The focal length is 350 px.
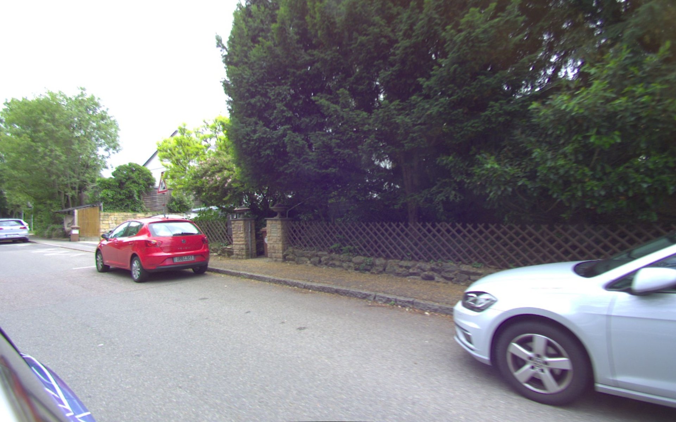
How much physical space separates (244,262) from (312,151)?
413cm

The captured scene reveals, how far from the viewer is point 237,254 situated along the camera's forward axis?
10.8 m

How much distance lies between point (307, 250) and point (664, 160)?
6891mm

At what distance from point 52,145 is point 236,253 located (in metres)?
20.2

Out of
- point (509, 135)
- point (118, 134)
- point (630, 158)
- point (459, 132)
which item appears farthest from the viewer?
point (118, 134)

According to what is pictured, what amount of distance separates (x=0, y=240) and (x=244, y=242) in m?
18.9

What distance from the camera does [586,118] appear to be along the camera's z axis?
4.59 metres

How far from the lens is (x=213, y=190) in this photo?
466 inches

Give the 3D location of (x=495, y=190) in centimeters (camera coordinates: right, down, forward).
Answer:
(278, -32, 602)

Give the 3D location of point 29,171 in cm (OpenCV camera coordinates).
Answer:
(-2283, -282, 2642)

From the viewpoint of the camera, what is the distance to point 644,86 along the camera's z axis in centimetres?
422

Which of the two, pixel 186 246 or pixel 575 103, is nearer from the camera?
pixel 575 103

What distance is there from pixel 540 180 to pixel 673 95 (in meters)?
1.77

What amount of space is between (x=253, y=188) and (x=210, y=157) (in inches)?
111

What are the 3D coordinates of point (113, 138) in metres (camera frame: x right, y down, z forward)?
(-16.65, -5.30, 26.71)

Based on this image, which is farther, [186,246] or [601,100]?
[186,246]

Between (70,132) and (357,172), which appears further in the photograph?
(70,132)

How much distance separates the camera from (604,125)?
15.1 feet

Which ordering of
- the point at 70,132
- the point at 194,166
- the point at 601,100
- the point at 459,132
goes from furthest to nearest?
the point at 70,132
the point at 194,166
the point at 459,132
the point at 601,100

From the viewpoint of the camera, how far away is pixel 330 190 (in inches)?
322

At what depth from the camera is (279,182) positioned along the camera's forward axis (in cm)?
986

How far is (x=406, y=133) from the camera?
6326mm

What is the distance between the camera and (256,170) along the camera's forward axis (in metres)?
8.61
